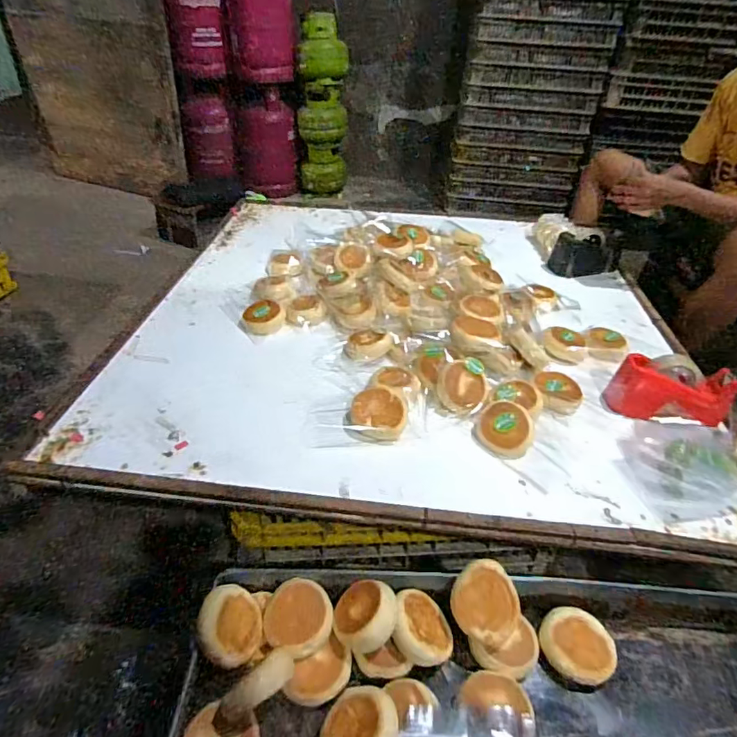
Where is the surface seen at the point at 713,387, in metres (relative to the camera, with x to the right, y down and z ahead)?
(0.658, 0.034, 0.943)

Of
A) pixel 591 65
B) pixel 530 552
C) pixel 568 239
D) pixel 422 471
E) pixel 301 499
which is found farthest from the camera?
pixel 591 65

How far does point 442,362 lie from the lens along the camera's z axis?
0.945m

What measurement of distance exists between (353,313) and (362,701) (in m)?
0.696

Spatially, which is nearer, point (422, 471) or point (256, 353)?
point (422, 471)

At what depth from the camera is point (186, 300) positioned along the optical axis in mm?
1161

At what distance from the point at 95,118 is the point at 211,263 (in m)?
1.693

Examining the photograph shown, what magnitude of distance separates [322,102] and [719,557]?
248.1cm

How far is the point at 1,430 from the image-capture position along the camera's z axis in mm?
1390

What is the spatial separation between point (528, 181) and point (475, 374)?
1.990 m

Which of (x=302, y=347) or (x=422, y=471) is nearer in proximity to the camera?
(x=422, y=471)

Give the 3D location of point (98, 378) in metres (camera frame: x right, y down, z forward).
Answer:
(-0.509, 0.018, 0.923)

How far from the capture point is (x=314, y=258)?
4.087 feet

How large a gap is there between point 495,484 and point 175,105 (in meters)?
2.407

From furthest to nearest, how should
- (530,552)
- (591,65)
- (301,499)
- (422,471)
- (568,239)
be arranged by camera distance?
(591,65)
(568,239)
(530,552)
(422,471)
(301,499)

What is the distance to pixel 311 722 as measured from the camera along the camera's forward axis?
645 mm

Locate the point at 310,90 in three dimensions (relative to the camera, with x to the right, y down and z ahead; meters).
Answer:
(-0.292, -1.400, 2.381)

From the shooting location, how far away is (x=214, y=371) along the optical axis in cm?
97.0

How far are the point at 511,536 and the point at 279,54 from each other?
2.421 meters

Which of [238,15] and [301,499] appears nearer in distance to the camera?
[301,499]

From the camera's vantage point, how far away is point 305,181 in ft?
8.548

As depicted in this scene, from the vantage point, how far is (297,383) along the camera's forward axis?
3.122 ft

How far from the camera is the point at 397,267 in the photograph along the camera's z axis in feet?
3.765
